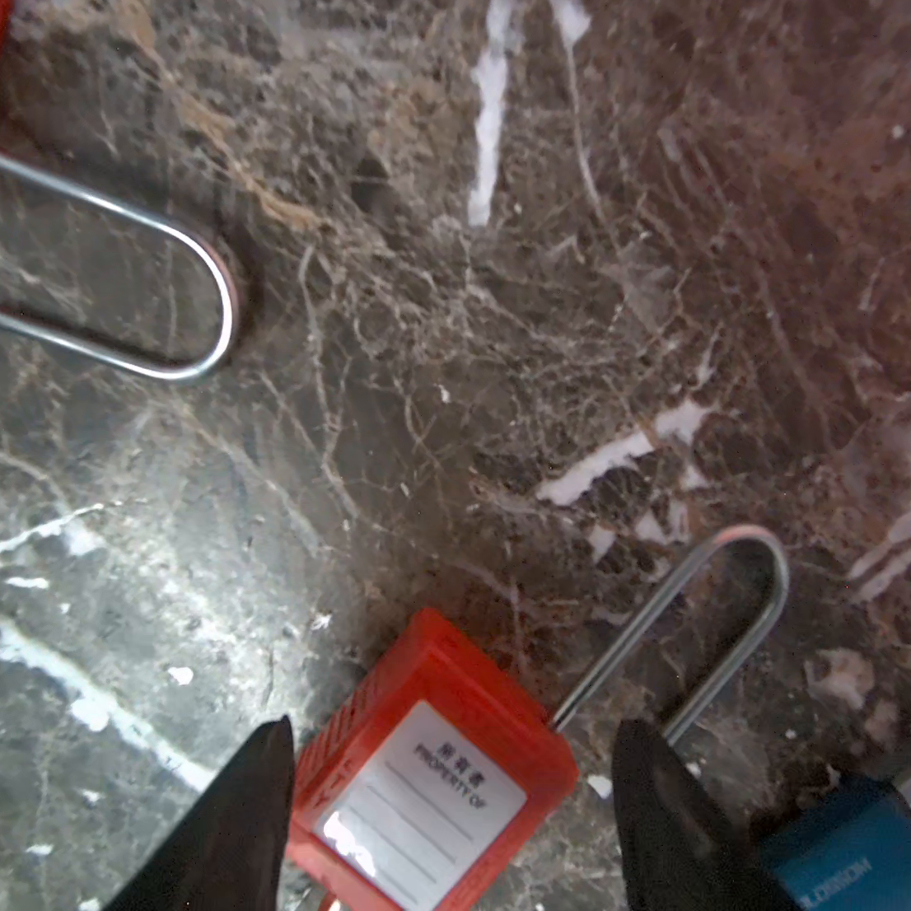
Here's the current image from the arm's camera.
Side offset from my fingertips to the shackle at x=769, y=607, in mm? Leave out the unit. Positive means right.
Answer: +71
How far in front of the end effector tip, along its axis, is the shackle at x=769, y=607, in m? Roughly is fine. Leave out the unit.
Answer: 0.03
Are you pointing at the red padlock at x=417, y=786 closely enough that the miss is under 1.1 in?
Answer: Yes
